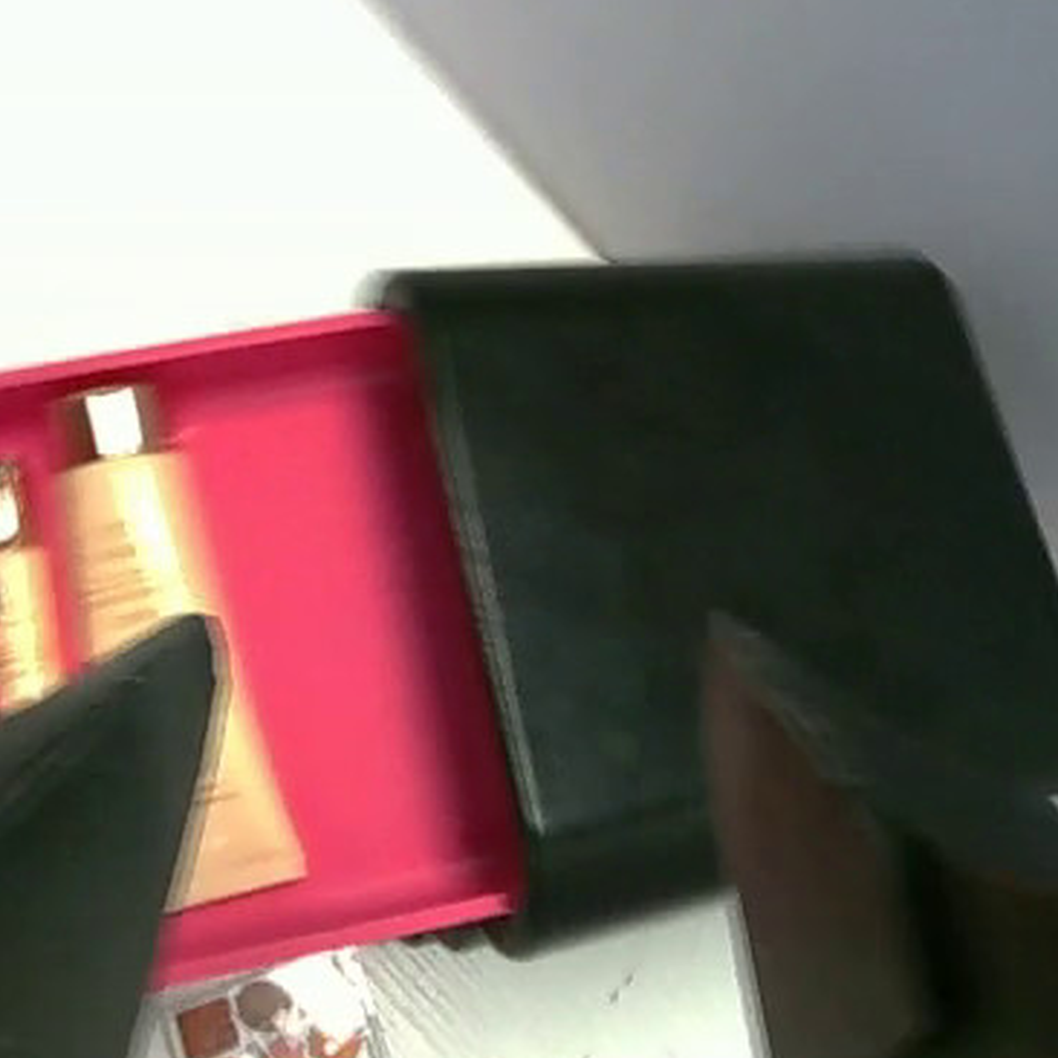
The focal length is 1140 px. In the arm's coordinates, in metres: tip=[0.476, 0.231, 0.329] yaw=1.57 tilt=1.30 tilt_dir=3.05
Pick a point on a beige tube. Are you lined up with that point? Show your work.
Beige tube: pixel (137, 542)
Where the gripper would land if lowered straight down: (284, 811)
Offset right in the image ≈ -0.046 m
Offset up in the image ≈ 0.071 m
Image right, in the arm's axes = (cos(yaw), sin(yaw)) = (cos(1.57), sin(1.57)) = (0.001, 1.000)
Image up, in the arm's axes = (-sin(yaw), cos(yaw)) = (-1.000, 0.001)
Move = offset right * image right + offset up * image up = -0.046 * (0.001, 1.000) + 0.071 * (-1.000, 0.001) = (-0.071, -0.046) m
New position = tip + move = (0.476, 0.231) + (-0.071, -0.046) = (0.405, 0.185) m
Distance to move = sqrt((-0.071)^2 + (-0.046)^2) = 0.085 m
Lined up (within 0.02 m)? 0.085 >= 0.02, so no
